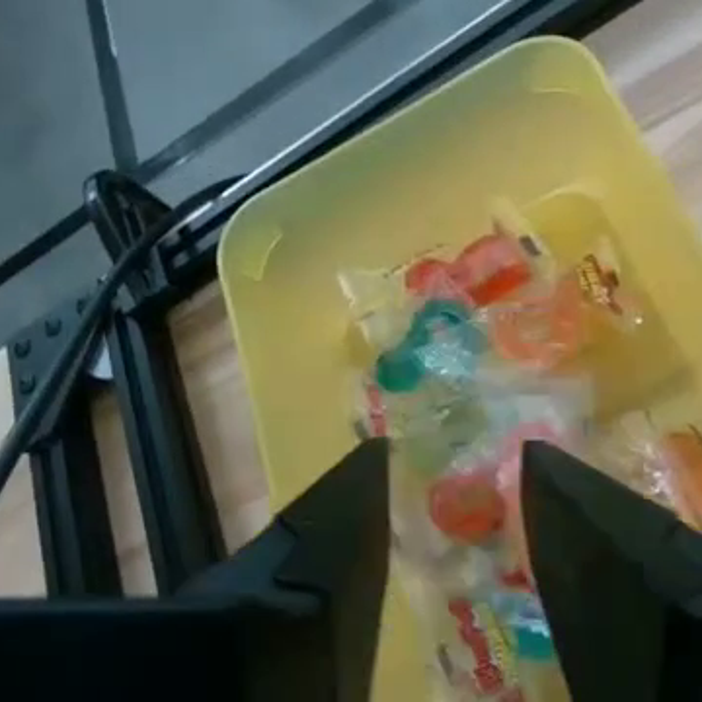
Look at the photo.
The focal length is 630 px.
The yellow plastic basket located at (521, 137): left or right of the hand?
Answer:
right
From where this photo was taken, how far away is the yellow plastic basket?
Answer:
about 0.202 metres
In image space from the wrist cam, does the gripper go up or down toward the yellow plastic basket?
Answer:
up
